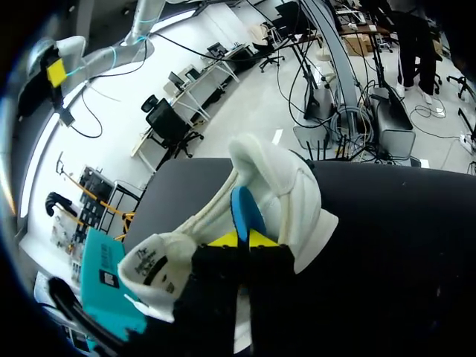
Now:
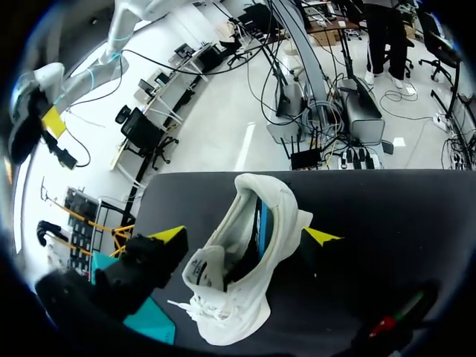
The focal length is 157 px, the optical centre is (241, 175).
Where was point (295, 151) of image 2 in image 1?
[321, 158]
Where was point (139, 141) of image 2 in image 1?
[163, 132]
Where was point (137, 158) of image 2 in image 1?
[160, 149]
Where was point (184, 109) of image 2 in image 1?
[213, 107]
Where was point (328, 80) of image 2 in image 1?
[359, 86]
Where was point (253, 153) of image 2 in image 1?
hidden
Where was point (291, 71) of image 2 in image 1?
[322, 78]
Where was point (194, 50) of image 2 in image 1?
[227, 50]
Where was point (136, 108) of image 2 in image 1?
[163, 99]
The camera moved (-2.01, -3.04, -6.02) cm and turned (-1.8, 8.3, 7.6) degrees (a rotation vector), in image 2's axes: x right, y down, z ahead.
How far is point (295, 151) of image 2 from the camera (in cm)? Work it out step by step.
In image 1: (321, 158)
Lens distortion: too large to triangulate
Depth ~ 101.1 cm
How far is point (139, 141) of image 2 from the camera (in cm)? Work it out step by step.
In image 1: (163, 132)
Lens distortion: too large to triangulate
Depth ~ 190.1 cm
